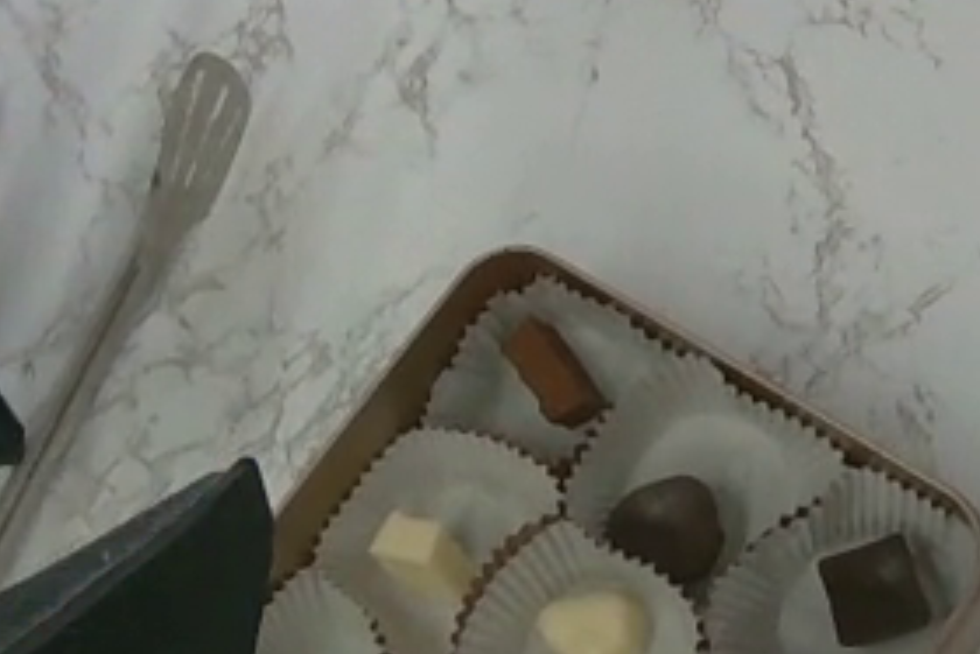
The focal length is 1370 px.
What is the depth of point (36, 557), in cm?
48.5
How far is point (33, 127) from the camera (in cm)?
57.5
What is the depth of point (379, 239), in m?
0.509
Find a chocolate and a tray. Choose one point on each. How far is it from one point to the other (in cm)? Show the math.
Chocolate: at (873, 582), depth ≈ 39.4 cm
Tray: at (390, 407), depth ≈ 42.7 cm
Gap in the image plane ≈ 15.3 cm
Depth gap = 42.7 − 39.4 = 3.3 cm
Total distance = √(gap in the image plane² + depth gap²) = √(15.3² + 3.3²) = 15.7 cm
